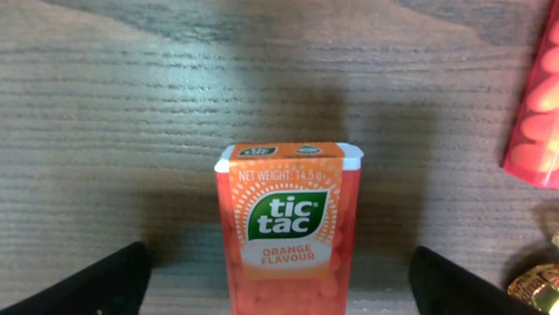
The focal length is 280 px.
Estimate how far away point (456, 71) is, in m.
0.078
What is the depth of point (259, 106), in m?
0.082
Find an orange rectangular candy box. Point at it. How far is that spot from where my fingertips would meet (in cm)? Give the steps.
Where the fingertips would meet: at (274, 263), depth ≈ 9.6 cm
Orange rectangular candy box: at (288, 183), depth ≈ 7.2 cm
Forward = object depth - fingertip depth = 7.2 - 9.6 = -2.4 cm
Right of the fingertips ≈ 0.4 cm
Down from the fingertips ≈ -2.9 cm
Total distance = √(forward² + right² + down²) = √((-2.4)² + 0.4² + (-2.9)²) = 3.8 cm
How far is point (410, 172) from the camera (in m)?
0.088
